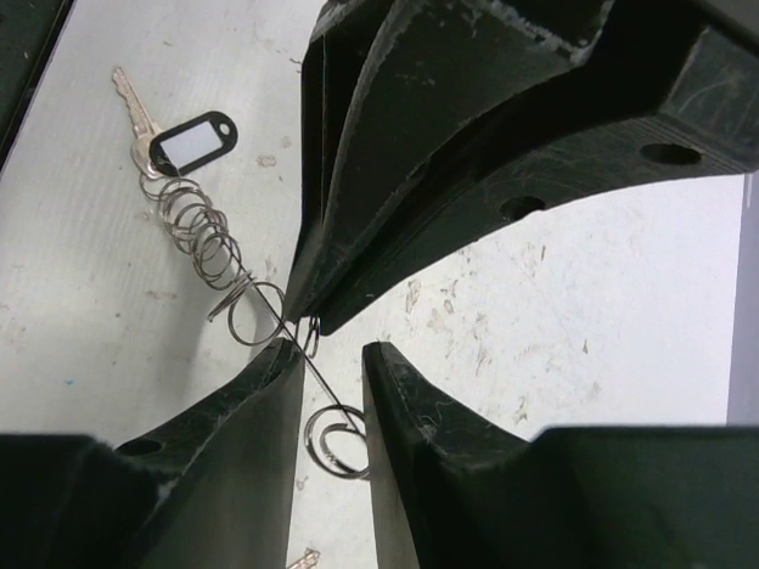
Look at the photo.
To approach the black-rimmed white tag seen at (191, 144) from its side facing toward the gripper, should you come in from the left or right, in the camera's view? right
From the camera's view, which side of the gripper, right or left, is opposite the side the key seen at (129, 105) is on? right
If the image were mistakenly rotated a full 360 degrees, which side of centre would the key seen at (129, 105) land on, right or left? left
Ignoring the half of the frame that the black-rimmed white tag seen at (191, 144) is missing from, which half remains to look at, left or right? left
